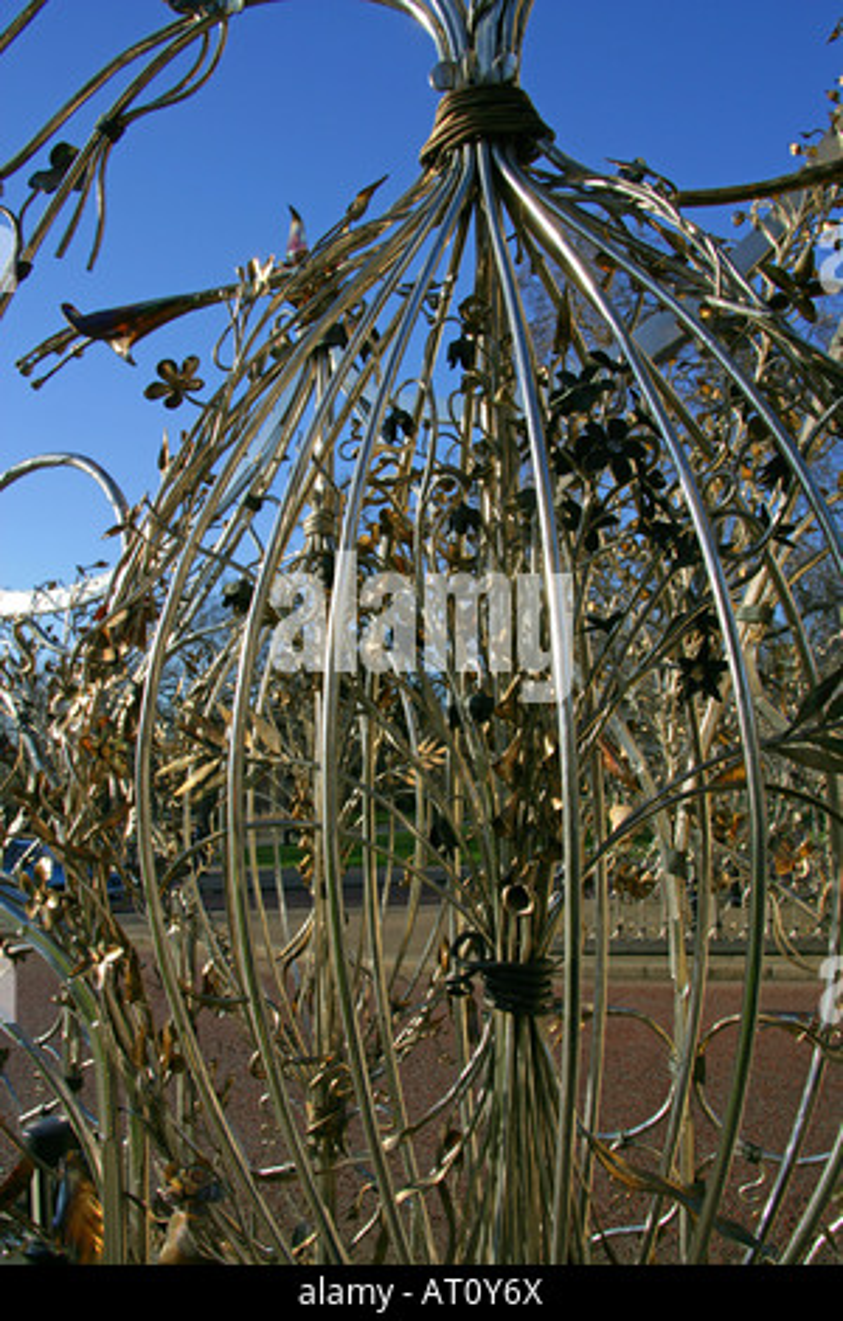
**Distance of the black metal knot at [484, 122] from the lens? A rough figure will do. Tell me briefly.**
1.8m.

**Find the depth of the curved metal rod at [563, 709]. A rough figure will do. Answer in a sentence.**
It's 1.4m away.

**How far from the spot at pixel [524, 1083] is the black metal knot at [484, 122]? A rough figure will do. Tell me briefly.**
Best guess: 1.1m.

